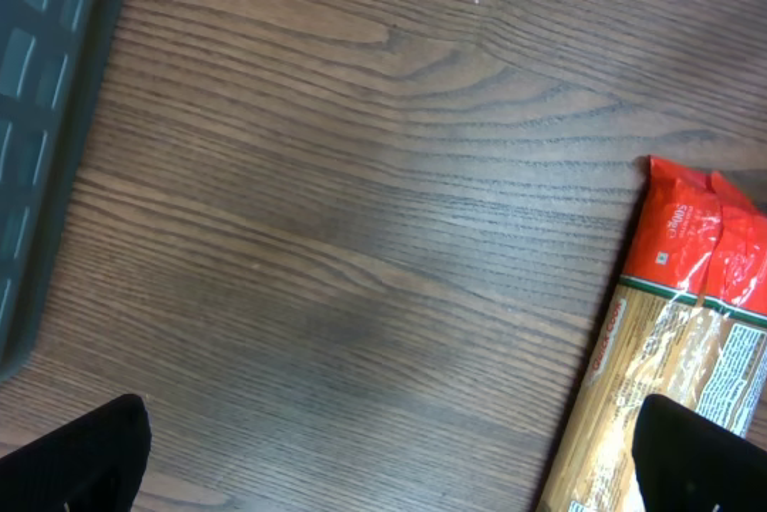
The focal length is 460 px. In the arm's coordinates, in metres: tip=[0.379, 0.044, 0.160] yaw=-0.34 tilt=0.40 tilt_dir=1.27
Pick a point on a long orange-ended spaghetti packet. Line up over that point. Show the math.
Long orange-ended spaghetti packet: at (702, 303)
Going straight down, the gripper lands at: (385, 299)
Error right in the picture ≈ 0.156 m
Error up in the picture ≈ 0.004 m
Picture right, in the arm's axes = (cos(yaw), sin(yaw)) = (cos(-0.34), sin(-0.34)) = (0.943, -0.333)
Picture up, in the arm's axes = (-sin(yaw), cos(yaw)) = (0.333, 0.943)
Move = error right × picture right + error up × picture up = 0.156 × (0.943, -0.333) + 0.004 × (0.333, 0.943) = (0.148, -0.048) m
New position = tip + move = (0.379, 0.044) + (0.148, -0.048) = (0.527, -0.004) m
Distance to move = √(0.148² + (-0.048)²) = 0.156 m
Lined up already (within 0.02 m)? 0.156 ≥ 0.02, so no
